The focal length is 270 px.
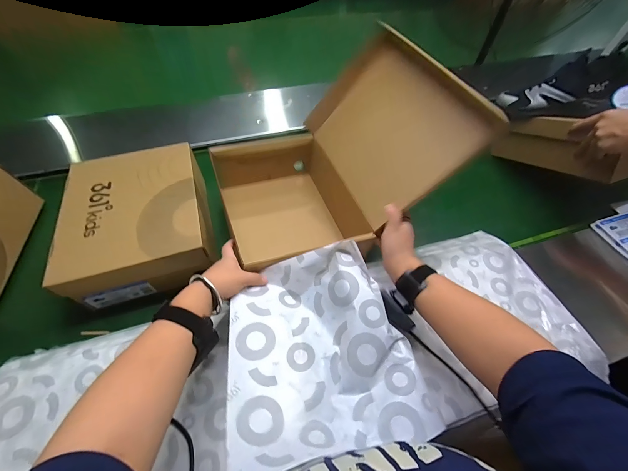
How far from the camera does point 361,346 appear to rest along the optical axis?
13.10 inches

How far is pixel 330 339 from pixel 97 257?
39.7cm

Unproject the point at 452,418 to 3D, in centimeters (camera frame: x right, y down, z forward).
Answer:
(18.8, 24.7, 37.1)

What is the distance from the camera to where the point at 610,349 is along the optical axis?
2.470ft

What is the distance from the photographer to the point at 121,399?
23.6cm

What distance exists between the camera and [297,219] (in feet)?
1.99

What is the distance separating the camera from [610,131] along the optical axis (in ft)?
1.58

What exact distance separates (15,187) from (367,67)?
72.0 centimetres

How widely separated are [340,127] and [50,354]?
0.61 meters

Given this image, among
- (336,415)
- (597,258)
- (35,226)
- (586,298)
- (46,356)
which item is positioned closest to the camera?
(336,415)

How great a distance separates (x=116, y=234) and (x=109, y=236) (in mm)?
11

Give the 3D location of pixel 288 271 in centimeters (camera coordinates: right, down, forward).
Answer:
(-3.8, 5.4, 41.2)

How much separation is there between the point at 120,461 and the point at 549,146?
911 mm

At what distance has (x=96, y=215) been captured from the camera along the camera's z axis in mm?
487

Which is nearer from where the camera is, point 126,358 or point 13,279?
point 126,358

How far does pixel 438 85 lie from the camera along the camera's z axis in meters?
0.41

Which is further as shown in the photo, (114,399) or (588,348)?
(588,348)

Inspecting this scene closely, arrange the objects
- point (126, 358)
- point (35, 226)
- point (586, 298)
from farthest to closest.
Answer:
point (586, 298) > point (35, 226) > point (126, 358)

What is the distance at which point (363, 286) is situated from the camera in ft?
1.21

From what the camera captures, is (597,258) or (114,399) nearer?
(114,399)

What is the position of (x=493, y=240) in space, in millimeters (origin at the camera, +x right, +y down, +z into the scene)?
(362, 10, 553)

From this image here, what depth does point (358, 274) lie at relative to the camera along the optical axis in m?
0.38

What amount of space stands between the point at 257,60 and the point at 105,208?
67.98 inches
